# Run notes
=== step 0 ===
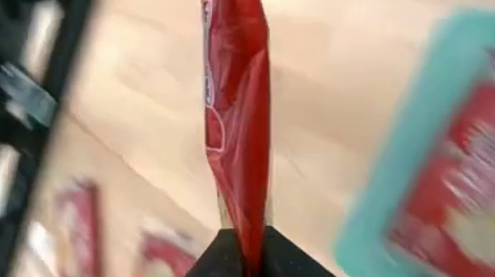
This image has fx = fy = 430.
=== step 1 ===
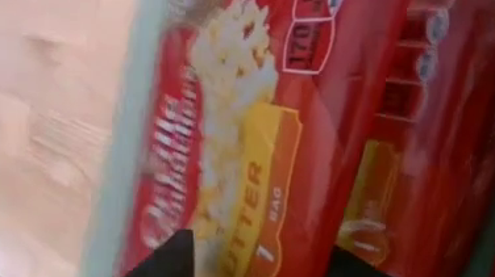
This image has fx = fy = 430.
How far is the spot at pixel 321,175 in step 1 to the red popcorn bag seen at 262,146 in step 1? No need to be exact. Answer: I get 2 cm.
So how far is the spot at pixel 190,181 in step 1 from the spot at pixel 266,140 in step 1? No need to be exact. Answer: Estimated: 5 cm.
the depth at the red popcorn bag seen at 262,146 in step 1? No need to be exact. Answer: About 9 cm.
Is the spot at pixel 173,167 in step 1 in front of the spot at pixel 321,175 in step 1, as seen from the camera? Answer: No.
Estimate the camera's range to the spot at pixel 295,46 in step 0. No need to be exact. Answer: Around 43 cm.
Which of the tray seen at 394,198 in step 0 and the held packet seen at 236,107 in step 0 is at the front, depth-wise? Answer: The held packet is closer to the camera.
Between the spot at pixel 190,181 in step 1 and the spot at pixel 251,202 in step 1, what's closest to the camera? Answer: The spot at pixel 251,202 in step 1 is nearer.
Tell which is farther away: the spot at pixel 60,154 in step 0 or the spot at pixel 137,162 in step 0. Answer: My answer is the spot at pixel 60,154 in step 0.
